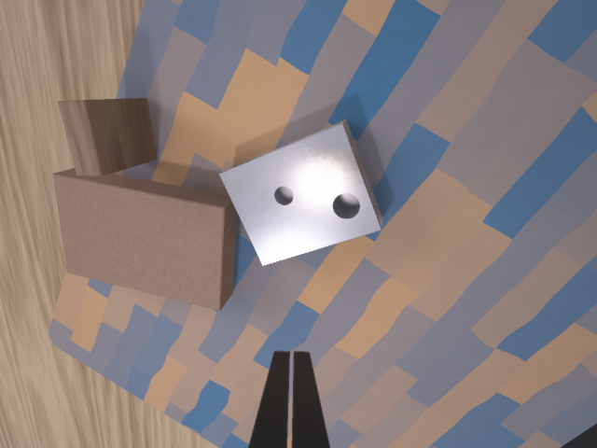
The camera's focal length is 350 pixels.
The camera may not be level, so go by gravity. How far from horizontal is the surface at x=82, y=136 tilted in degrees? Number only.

0

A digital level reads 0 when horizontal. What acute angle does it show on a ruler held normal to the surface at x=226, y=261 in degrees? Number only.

1

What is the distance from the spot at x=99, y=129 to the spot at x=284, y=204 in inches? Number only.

4.5

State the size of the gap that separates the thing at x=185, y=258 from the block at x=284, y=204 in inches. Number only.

0.2

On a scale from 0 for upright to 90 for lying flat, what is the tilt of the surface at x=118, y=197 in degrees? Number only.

90

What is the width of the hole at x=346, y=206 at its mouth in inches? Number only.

0.7

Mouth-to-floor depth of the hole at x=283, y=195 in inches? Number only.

0.4

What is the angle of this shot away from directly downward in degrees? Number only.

24

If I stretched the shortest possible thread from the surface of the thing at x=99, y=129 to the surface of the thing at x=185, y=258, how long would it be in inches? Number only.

0.6

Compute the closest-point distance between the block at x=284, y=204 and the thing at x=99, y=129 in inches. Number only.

2.3

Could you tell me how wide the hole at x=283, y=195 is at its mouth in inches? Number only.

0.5

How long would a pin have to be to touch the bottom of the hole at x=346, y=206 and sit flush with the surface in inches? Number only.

0.8

